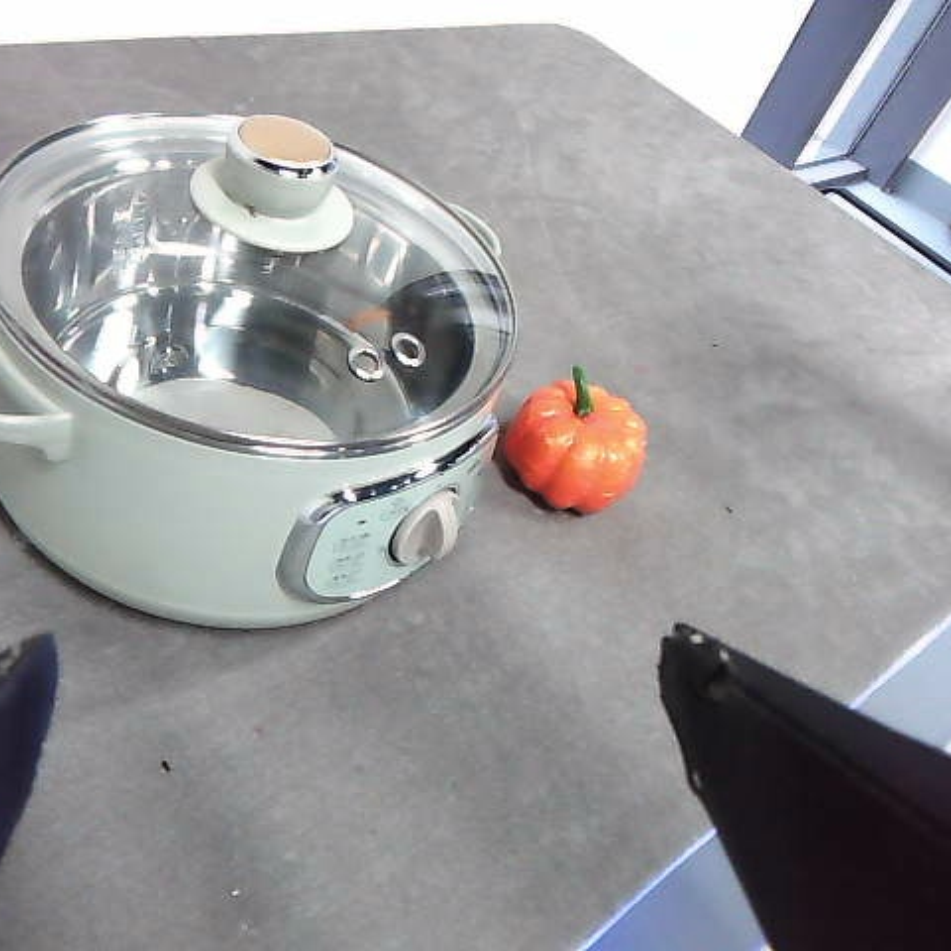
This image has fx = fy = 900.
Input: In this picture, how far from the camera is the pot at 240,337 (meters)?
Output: 0.510 m
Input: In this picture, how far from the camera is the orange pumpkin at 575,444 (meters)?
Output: 0.516 m
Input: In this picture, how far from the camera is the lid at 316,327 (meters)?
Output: 0.509 m
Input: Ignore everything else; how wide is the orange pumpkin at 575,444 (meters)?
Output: 0.080 m
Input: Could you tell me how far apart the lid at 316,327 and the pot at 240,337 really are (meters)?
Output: 0.043 m
